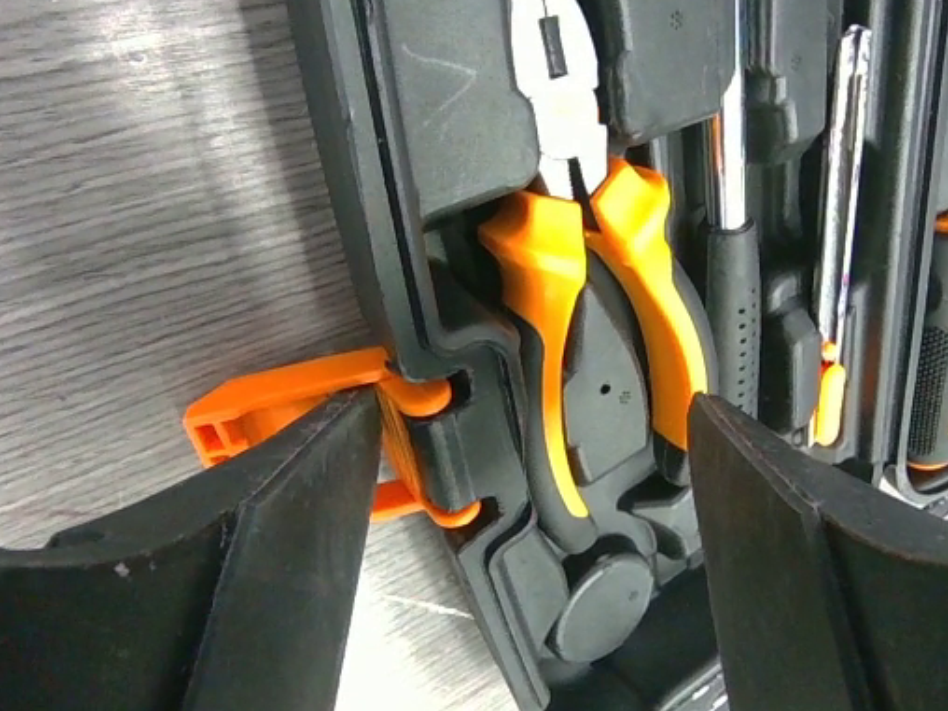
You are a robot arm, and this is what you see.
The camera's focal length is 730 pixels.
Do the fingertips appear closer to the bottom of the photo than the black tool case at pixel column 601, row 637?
no
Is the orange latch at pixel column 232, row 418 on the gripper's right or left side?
left
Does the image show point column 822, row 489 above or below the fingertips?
below
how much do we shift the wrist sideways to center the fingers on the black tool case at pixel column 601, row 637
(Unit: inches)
right: 0.7
